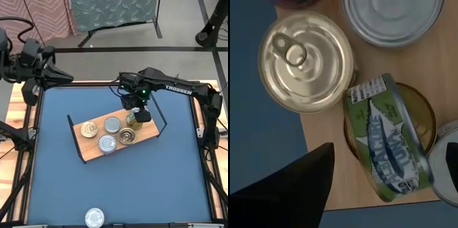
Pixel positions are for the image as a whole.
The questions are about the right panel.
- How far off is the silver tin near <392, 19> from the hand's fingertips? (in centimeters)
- approximately 10 centimeters
